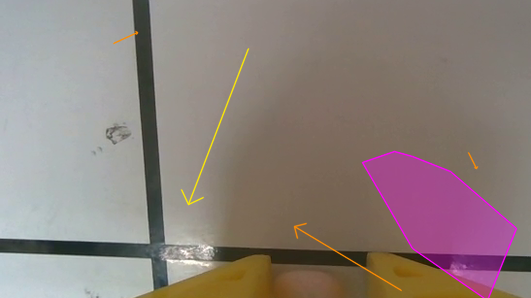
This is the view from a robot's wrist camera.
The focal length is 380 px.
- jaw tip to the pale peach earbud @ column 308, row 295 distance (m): 0.007
